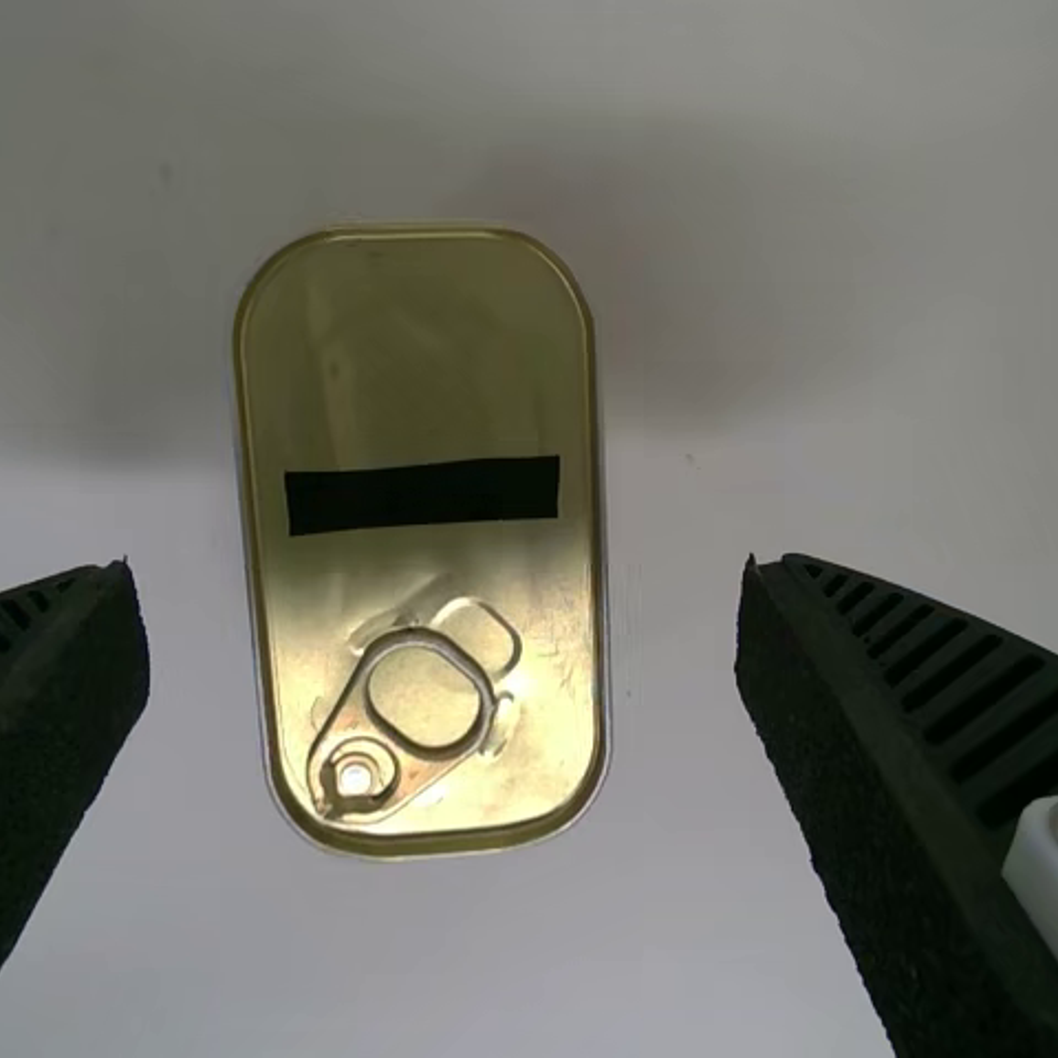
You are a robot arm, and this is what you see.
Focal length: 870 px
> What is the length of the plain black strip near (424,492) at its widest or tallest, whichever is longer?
43 millimetres.
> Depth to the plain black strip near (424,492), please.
138 millimetres.
